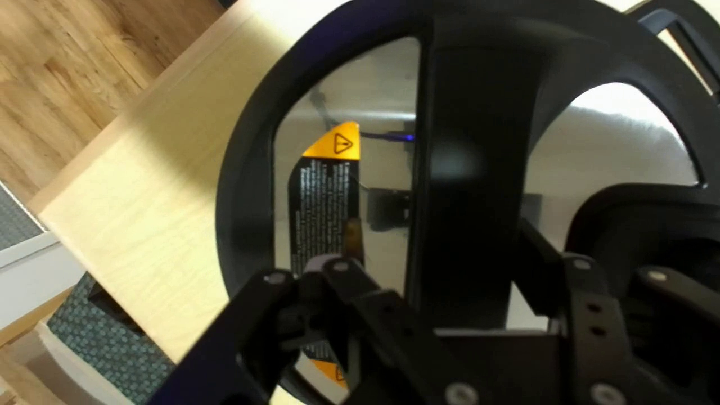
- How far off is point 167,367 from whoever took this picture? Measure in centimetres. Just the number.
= 94
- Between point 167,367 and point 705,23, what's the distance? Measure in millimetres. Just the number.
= 1063
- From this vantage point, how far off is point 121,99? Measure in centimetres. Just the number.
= 128
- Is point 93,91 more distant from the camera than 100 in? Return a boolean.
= false
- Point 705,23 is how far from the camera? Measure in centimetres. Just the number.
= 21
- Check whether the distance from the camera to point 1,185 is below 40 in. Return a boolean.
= false
